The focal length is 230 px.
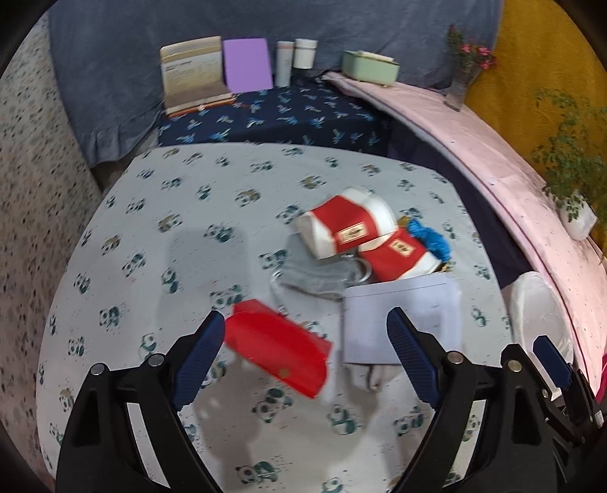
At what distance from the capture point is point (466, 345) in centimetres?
21.1

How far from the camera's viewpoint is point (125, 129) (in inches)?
20.82

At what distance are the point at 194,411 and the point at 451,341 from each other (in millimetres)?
228

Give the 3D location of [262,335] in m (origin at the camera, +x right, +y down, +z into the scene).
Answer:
(-0.031, 0.066, 0.163)

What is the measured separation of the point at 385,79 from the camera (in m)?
0.67

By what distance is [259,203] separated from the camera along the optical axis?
0.31 m

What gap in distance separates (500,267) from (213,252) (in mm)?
704

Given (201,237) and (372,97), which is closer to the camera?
(201,237)

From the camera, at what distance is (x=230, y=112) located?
21.34 inches

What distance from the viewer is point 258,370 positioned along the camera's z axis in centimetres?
18.9

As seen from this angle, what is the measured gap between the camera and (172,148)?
39.0cm

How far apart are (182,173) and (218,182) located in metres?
0.08

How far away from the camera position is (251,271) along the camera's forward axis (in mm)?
246

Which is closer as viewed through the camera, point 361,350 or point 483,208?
point 361,350

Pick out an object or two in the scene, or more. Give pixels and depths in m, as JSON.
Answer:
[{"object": "crumpled grey cloth", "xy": [319, 277], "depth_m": 0.239}, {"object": "pale green box", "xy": [370, 66], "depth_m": 0.616}, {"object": "panda-print tablecloth", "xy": [182, 235], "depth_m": 0.265}]

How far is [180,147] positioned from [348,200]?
36.0cm

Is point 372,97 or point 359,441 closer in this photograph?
point 359,441

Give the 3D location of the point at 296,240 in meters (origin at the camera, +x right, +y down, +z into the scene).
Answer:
(-0.010, -0.007, 0.276)
